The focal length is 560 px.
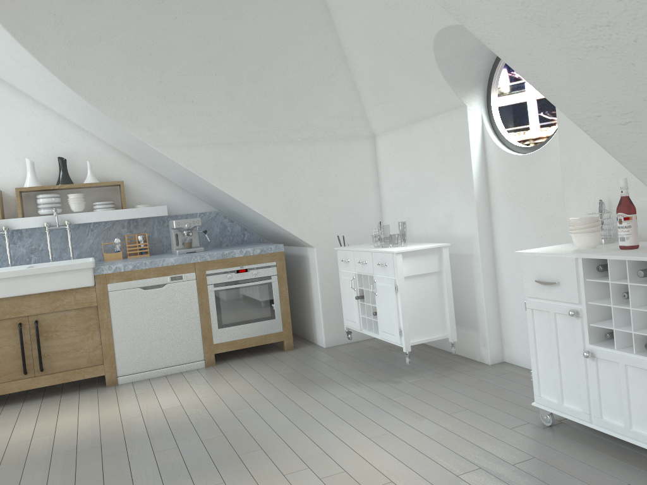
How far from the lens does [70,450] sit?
10.6ft

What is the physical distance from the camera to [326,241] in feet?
16.6

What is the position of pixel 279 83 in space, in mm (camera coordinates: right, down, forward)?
(-347, -1127, 4423)

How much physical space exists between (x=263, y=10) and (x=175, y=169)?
1.68 metres

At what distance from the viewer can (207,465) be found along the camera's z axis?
2.84 metres

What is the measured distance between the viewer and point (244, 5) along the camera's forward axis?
374cm

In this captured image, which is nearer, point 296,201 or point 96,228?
point 296,201

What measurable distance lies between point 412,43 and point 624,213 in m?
1.83

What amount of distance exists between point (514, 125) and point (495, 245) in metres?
37.3

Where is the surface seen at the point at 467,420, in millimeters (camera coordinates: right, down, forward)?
(792, 1072, 3085)

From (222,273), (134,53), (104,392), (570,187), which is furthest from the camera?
(222,273)

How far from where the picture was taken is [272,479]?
2.62 meters

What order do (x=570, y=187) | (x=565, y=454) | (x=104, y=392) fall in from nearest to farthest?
(x=565, y=454) → (x=570, y=187) → (x=104, y=392)

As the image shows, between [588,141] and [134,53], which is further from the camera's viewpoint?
[134,53]

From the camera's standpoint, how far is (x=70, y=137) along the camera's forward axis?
17.2 feet

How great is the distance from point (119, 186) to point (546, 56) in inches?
189

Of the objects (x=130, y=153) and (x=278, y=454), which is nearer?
(x=278, y=454)

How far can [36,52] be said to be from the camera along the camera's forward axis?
12.0ft

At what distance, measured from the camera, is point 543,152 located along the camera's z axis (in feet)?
11.6

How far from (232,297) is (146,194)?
147cm

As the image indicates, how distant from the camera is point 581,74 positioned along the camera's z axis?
1.29 meters

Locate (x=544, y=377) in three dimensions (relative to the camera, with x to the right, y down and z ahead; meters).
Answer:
(1.13, 0.77, 2.86)

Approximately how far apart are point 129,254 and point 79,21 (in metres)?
2.43
